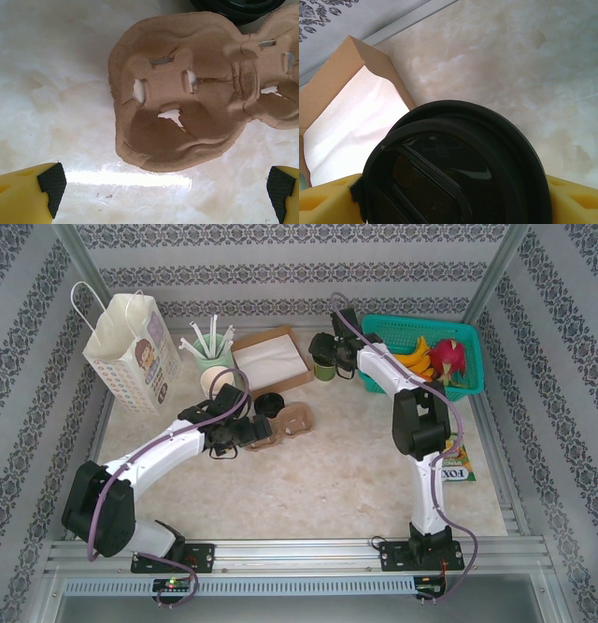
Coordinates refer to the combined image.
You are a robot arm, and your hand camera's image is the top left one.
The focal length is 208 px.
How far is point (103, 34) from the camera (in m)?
0.156
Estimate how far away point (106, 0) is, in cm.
15.4
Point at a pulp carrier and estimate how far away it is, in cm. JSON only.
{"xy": [188, 108], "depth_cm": 18.5}
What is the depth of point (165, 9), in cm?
16.9
